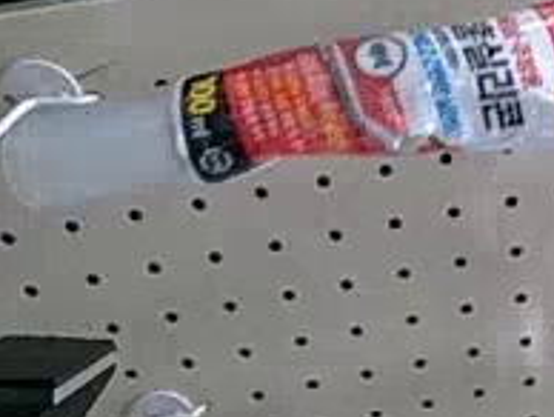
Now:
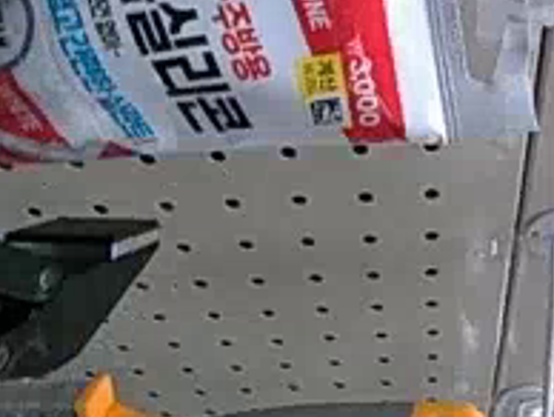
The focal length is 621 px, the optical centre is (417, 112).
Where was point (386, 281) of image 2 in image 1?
[542, 387]
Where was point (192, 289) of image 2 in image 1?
out of view
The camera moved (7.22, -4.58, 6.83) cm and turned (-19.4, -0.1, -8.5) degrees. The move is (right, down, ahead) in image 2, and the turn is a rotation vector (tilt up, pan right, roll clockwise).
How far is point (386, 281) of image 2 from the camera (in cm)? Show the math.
In image 1: (542, 387)
Lens distortion: small
Corrected for the turn = (542, 387) rotated by (19.4, 0.1, 8.5) degrees = (509, 175)
Parallax in x = 509 − 386 = 123 px
Pixels from centre = 509 − 417 = 92 px
Depth = (focal length × move right − pixels from centre × move ahead) ÷ parallax = (621 × 7.22 − 92 × 6.83) ÷ 123 = (4483.62 − 628.36) ÷ 123 = 3855.26 ÷ 123 = 31.3 cm
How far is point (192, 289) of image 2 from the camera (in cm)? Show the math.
In image 1: out of view, so can't triangulate
Depth ≈ 31.2 cm
